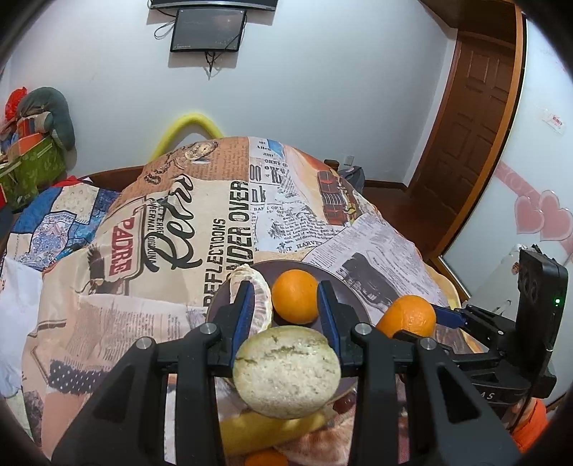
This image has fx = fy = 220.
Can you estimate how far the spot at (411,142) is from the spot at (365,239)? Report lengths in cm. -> 205.7
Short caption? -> Gripper over plate of fruit
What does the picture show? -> A black robot gripper reaches toward a dark plate holding round and elongated fruit-like objects on a patterned cloth, in a room with pale walls and a brown door.
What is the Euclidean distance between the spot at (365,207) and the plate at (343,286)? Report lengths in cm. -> 32.5
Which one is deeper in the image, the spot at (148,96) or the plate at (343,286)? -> spot at (148,96)
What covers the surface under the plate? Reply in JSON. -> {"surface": "patterned cloth"}
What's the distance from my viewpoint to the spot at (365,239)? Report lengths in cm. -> 41.8
